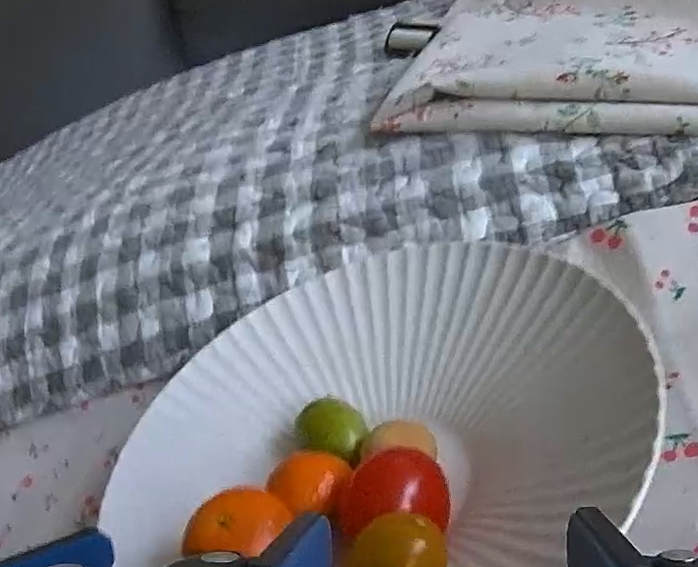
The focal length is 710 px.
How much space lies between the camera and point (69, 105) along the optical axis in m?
0.889

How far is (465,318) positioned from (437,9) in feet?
1.601

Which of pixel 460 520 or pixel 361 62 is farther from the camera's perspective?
pixel 361 62

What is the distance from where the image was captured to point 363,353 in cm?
31.3

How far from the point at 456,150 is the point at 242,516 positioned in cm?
23.2

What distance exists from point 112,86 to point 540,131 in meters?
0.683

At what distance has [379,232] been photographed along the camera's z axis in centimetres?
36.1

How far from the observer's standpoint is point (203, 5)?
0.836 metres

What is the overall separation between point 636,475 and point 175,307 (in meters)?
0.276

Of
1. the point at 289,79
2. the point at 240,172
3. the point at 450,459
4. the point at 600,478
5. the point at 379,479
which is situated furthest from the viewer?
the point at 289,79

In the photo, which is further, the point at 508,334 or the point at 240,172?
the point at 240,172

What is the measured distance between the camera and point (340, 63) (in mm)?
623

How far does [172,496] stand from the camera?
0.276 metres

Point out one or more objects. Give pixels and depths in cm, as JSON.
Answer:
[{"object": "bowl", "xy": [545, 354], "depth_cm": 25.8}]

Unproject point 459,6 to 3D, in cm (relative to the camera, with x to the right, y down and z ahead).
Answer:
(9.4, -25.6, 61.4)

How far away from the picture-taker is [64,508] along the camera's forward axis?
34.2 centimetres

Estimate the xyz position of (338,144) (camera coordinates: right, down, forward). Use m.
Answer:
(-0.007, -0.083, 0.423)

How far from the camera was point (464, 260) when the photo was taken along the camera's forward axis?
0.308 m
